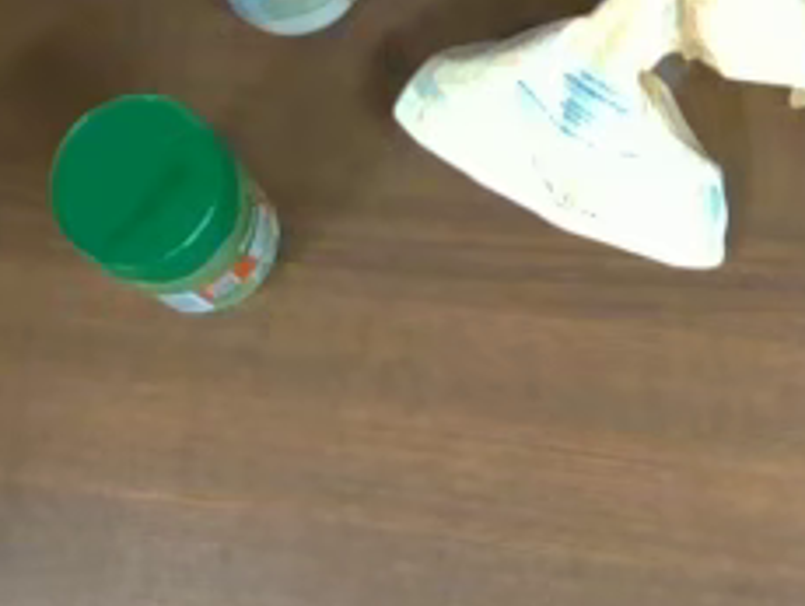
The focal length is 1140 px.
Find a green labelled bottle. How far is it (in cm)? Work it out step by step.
Pixel: (162, 208)
Edges: (77, 122), (247, 293)
Span in the image = √((247 − 77)² + (293 − 122)²) = 241 px
Real span ≈ 9.3 cm
Depth = focal length × real span ÷ span in the image = 1140 × 9.3 ÷ 241 = 44.0 cm
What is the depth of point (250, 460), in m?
0.479
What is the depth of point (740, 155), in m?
0.469
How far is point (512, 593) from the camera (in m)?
0.457
